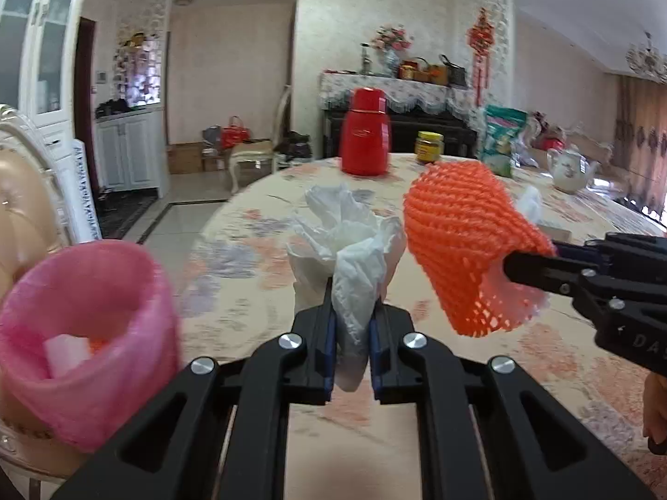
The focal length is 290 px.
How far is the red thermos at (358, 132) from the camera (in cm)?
79.3
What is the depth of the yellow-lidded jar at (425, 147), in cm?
98.0
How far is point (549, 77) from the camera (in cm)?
317.4
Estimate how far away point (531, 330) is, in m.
0.241
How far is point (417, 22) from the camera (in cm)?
255.3
